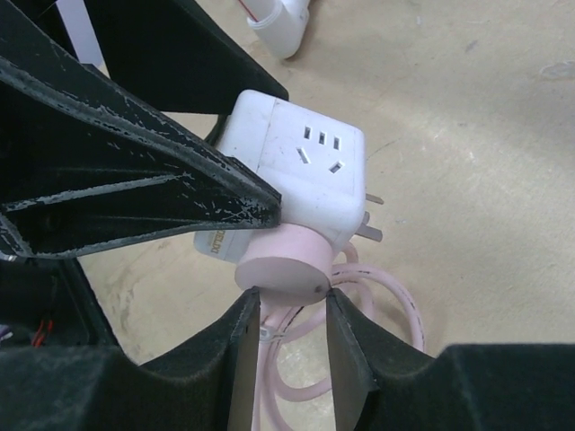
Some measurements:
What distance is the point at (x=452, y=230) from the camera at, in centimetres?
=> The point at (x=452, y=230) sits about 23.8 cm away.
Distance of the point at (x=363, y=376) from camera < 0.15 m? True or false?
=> true
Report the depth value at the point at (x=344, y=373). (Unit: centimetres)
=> I'd say 8.2 cm.
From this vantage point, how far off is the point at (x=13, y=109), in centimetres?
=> 9.7 cm from the camera.
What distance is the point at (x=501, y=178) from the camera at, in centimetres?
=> The point at (x=501, y=178) sits about 23.3 cm away.
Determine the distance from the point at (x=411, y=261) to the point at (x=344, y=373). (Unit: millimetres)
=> I get 177 mm.
